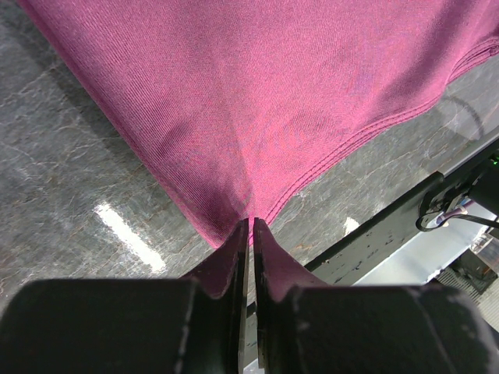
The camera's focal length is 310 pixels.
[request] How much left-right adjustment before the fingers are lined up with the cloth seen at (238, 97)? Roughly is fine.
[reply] left: 5 millimeters
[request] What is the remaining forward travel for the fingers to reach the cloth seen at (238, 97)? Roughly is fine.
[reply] 28 millimeters
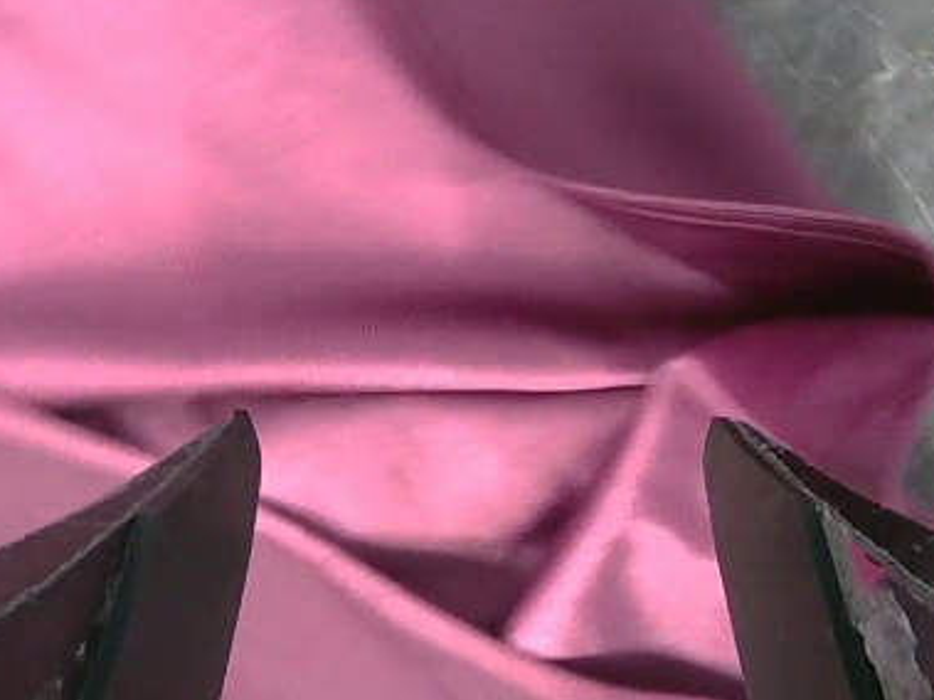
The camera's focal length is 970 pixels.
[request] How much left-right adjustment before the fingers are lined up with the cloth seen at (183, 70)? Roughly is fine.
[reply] left: 61 millimeters
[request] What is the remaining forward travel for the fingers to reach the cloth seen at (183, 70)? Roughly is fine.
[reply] 84 millimeters
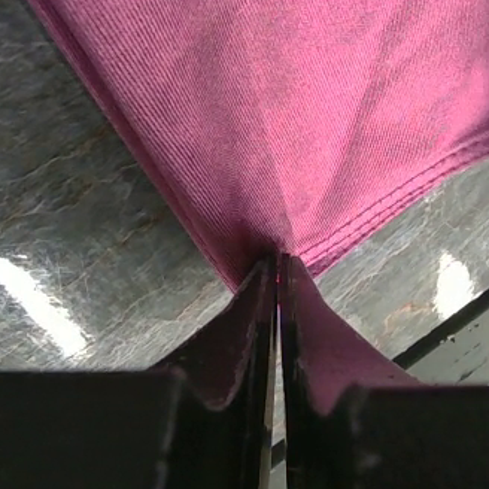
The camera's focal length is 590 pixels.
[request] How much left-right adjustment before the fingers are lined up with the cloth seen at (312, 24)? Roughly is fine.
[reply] right: 7 millimeters
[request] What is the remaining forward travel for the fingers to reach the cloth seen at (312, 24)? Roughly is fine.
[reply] 17 millimeters
